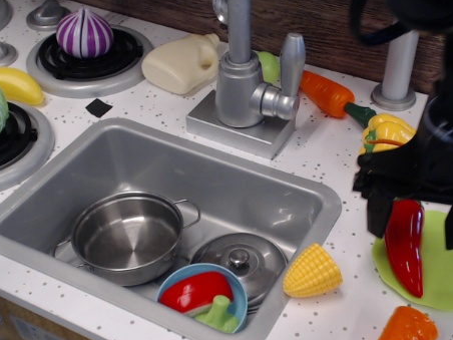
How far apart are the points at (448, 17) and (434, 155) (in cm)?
13.7
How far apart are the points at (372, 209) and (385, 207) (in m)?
0.009
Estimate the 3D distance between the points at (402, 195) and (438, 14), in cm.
18.3
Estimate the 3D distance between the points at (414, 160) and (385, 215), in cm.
4.1
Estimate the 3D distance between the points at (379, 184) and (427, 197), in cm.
3.4
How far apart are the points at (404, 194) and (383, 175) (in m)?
0.020
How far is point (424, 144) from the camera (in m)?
0.374
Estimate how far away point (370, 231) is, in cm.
42.6
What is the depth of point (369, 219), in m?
0.415
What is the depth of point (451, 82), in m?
0.330
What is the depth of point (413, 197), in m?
0.402
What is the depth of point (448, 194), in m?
0.398
